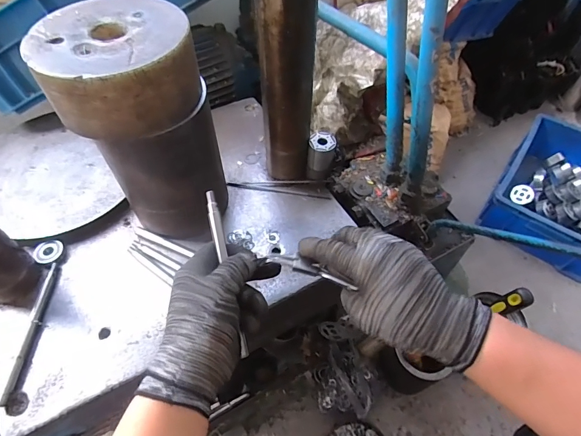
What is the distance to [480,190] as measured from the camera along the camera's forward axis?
1136 millimetres

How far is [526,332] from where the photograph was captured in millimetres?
322

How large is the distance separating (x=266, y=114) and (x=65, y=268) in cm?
32.9

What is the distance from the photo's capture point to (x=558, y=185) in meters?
0.963

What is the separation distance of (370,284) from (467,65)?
1.194 meters

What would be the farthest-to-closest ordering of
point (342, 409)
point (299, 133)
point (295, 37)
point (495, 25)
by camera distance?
point (495, 25), point (342, 409), point (299, 133), point (295, 37)

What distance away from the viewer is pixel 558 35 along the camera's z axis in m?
1.314

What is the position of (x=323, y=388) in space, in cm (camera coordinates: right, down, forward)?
(6.8, 35.7, 78.6)

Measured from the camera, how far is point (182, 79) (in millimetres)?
345

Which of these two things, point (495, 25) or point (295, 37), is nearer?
point (295, 37)

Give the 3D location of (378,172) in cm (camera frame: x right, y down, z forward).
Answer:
(16.4, -8.5, 69.3)

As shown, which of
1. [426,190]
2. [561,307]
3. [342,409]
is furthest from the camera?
[561,307]

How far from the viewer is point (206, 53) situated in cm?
75.5

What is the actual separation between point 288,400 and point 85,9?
0.757m

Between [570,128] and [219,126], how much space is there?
3.442 ft

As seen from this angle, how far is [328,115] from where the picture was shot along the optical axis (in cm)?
70.1

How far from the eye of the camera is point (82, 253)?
49.1 centimetres

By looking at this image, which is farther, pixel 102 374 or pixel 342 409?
pixel 342 409

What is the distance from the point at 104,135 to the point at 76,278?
0.219 metres

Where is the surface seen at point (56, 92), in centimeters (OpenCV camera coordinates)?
(-20.3, -10.8, 31.7)

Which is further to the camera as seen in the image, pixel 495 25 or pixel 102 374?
pixel 495 25

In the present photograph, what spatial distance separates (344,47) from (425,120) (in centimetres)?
29.3

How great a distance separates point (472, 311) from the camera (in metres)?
0.324
